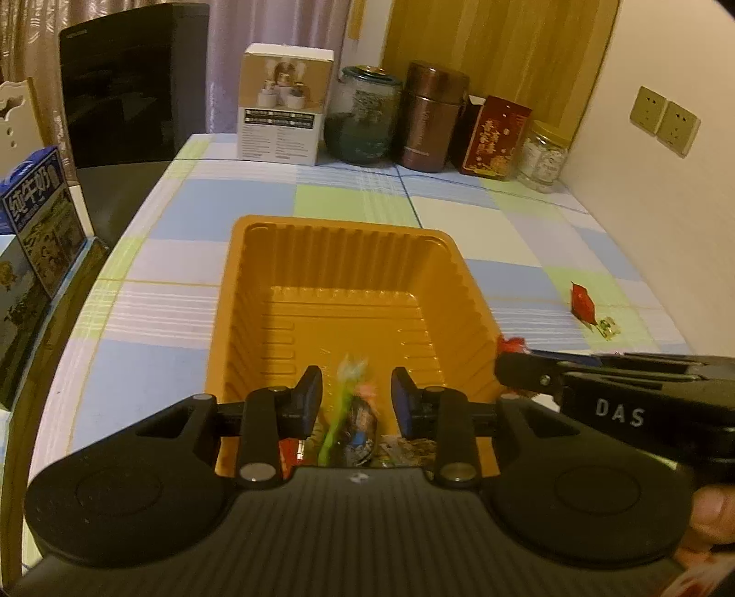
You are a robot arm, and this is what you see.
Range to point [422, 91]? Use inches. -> 20.0 in
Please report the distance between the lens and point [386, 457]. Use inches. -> 8.6 in
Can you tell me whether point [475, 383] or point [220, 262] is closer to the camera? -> point [475, 383]
